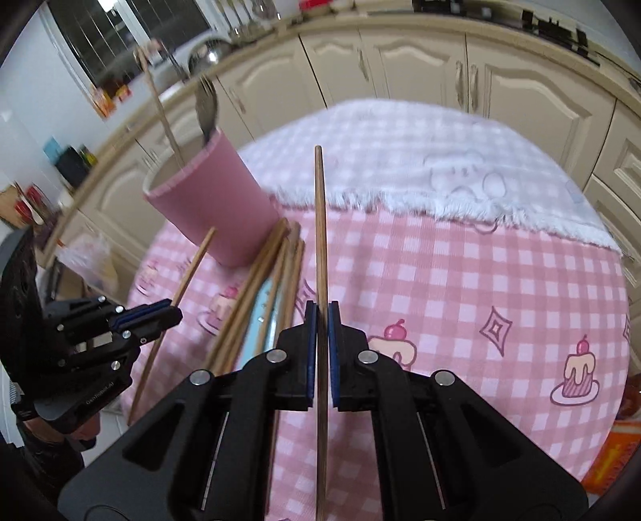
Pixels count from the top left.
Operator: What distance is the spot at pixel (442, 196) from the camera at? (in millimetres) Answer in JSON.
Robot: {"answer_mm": 193}
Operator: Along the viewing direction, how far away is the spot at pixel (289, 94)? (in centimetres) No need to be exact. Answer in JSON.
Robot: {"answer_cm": 104}
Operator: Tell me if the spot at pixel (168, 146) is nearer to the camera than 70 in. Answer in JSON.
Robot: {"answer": true}
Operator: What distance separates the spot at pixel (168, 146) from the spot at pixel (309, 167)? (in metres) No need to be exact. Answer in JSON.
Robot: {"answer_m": 0.94}
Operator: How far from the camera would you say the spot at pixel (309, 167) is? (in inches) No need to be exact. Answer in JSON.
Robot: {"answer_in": 11}
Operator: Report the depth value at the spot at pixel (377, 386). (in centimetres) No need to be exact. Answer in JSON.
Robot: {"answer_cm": 6}
